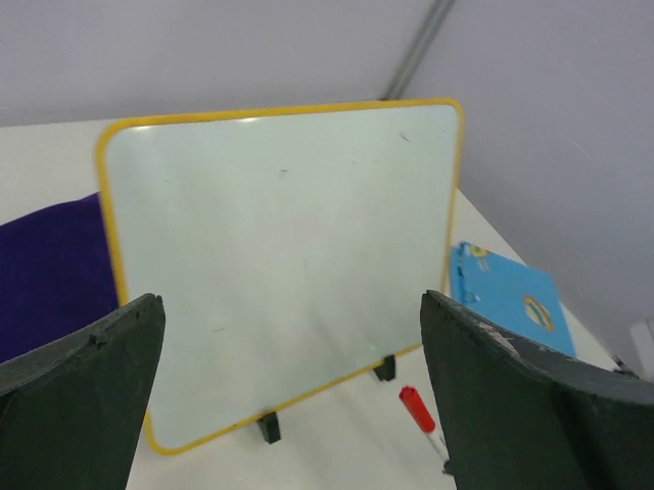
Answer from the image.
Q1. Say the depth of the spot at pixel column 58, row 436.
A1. roughly 8.0cm

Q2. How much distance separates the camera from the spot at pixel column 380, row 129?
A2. roughly 39.6cm

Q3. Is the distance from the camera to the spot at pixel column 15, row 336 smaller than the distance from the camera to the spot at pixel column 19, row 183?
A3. yep

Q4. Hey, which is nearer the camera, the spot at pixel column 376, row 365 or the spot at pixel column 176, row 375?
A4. the spot at pixel column 176, row 375

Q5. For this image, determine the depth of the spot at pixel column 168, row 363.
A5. roughly 33.8cm

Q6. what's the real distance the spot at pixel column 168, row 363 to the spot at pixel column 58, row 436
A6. roughly 27.4cm

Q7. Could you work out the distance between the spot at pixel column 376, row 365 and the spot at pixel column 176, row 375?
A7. roughly 23.0cm

